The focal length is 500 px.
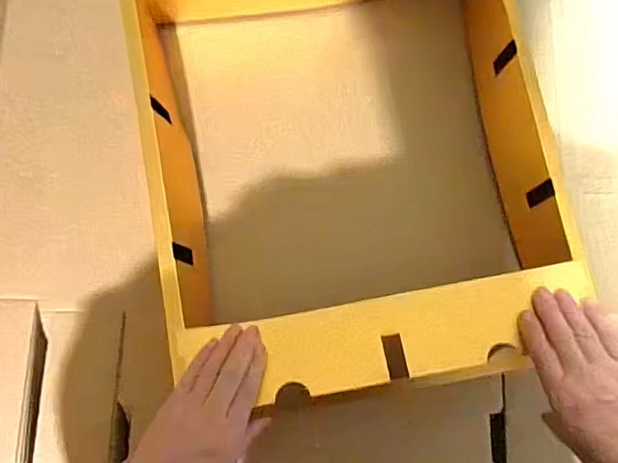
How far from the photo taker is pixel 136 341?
1.679 ft

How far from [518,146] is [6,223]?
1.685 ft

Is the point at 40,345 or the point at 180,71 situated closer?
the point at 40,345

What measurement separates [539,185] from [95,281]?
0.450 meters

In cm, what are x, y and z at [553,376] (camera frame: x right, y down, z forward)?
(19.5, 11.6, 37.7)

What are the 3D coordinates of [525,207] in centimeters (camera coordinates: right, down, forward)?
(21.6, -2.1, 49.3)

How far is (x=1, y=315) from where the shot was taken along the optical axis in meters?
0.503

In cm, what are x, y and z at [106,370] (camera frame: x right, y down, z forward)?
(-20.0, 14.2, 49.7)

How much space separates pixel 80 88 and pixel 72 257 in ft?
0.634

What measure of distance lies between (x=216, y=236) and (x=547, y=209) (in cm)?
34.7

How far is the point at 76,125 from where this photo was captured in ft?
1.879

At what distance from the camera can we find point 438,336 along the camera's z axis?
45.1 cm

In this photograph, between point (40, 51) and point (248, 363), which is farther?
point (40, 51)

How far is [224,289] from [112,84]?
0.853 feet

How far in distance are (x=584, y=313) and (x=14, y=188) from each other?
0.553 metres

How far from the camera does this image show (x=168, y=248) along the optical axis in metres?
0.453

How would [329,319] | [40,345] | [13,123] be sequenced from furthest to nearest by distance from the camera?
[13,123] → [40,345] → [329,319]

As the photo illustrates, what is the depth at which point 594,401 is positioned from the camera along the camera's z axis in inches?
13.85

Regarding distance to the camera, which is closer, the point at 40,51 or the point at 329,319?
the point at 329,319

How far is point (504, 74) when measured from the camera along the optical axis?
519 millimetres

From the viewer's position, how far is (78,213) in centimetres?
54.2

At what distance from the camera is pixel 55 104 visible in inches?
22.85

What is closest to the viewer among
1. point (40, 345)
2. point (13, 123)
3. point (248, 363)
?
point (248, 363)
